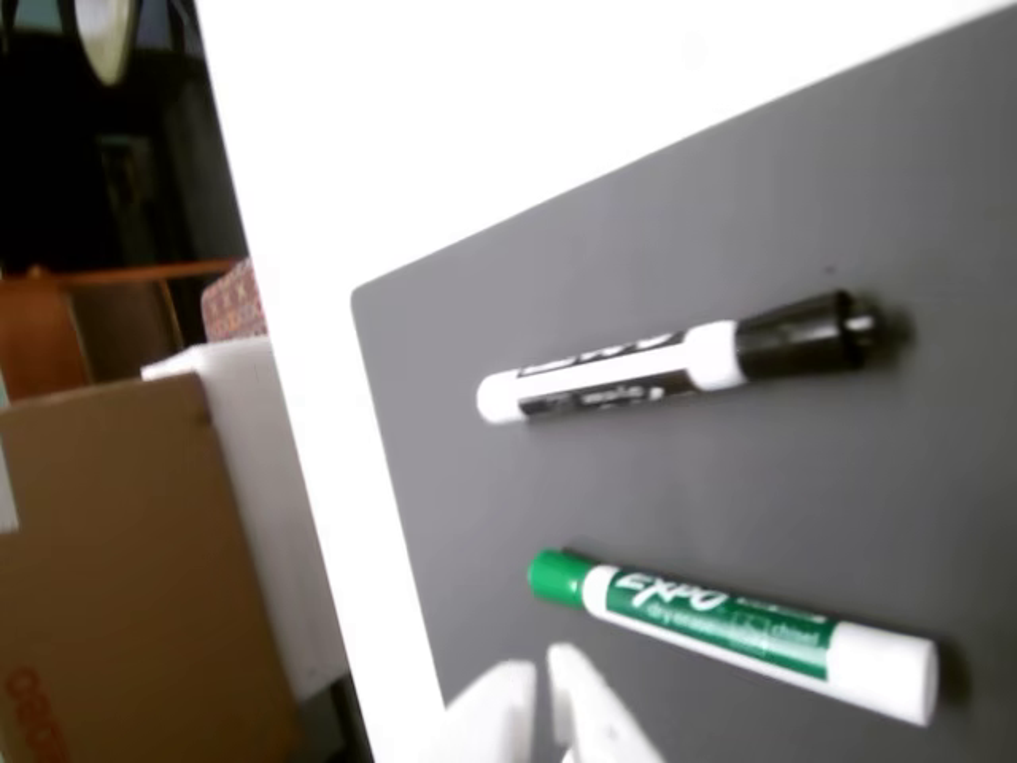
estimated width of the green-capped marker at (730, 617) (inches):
0.7
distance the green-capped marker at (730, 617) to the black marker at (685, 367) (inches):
2.7
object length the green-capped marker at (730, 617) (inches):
4.6
